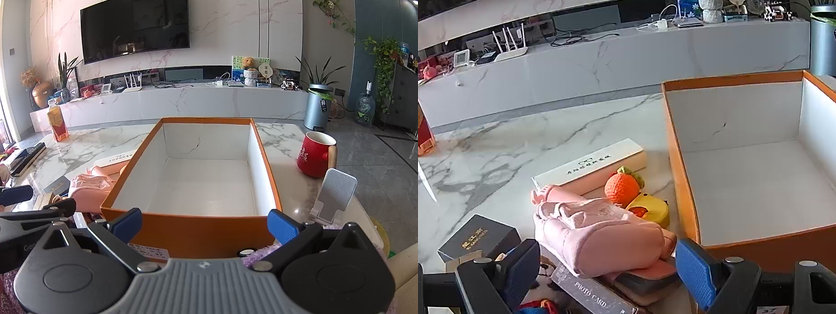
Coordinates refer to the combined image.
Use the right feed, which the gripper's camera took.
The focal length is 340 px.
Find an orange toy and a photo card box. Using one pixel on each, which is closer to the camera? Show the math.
Orange toy: at (621, 188), depth ≈ 40.2 cm
Photo card box: at (604, 301), depth ≈ 24.6 cm
Depths: 24.6 < 40.2
Closer: photo card box
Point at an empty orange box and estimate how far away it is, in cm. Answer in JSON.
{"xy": [772, 256], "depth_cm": 19.7}
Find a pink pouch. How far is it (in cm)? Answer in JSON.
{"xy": [604, 234], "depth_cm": 24.9}
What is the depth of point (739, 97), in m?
0.442
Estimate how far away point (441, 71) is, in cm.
195.7
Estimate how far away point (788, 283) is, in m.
0.088
